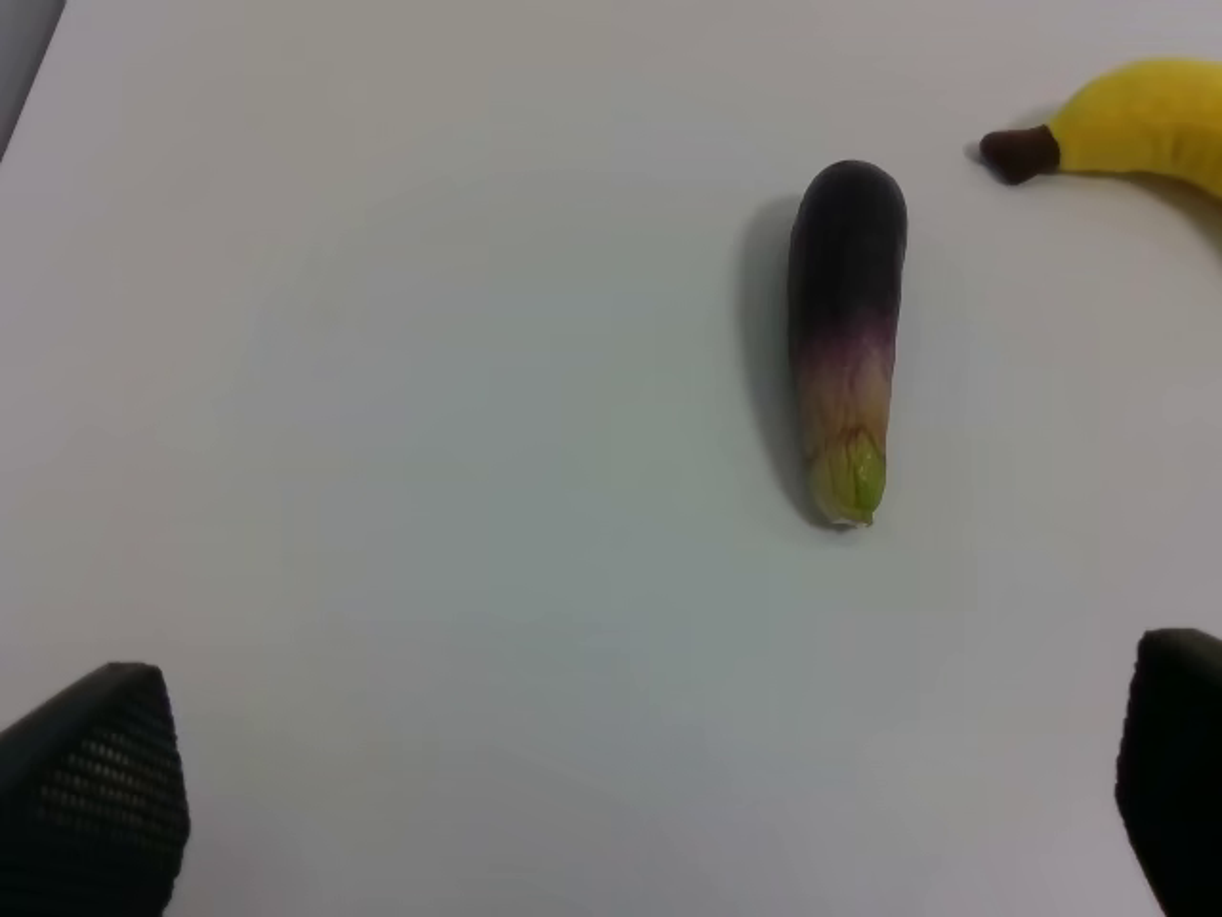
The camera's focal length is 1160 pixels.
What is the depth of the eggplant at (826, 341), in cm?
42.0
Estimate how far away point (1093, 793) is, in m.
0.36
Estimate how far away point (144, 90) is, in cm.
52.3
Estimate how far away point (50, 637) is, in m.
0.38
